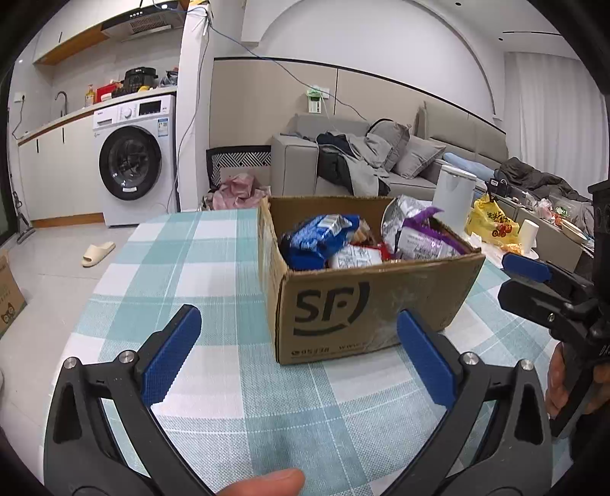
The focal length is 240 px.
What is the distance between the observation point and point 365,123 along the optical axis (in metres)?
2.172

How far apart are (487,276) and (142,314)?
64.1 cm

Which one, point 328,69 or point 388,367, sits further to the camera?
point 328,69

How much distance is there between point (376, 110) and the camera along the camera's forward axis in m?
2.282

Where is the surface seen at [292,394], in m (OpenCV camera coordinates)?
(-0.007, 0.153, 0.195)

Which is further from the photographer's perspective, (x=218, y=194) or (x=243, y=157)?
(x=243, y=157)

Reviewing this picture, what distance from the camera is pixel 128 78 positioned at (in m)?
1.346

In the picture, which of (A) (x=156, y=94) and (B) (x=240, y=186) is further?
(B) (x=240, y=186)

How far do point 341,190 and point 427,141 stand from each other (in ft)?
4.163

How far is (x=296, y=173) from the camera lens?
1343mm

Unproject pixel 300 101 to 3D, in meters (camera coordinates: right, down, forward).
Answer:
(0.015, -1.390, 2.085)

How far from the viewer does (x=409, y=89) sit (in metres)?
2.205

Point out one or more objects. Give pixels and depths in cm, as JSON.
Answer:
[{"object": "checked tablecloth", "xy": [191, 267], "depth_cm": 36.7}]

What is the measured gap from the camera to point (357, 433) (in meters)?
0.156

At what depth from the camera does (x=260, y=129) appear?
83.93 inches

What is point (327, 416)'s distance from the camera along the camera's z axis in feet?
0.572

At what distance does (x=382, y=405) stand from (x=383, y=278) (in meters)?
0.136

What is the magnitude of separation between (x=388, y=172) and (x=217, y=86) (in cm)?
182.2
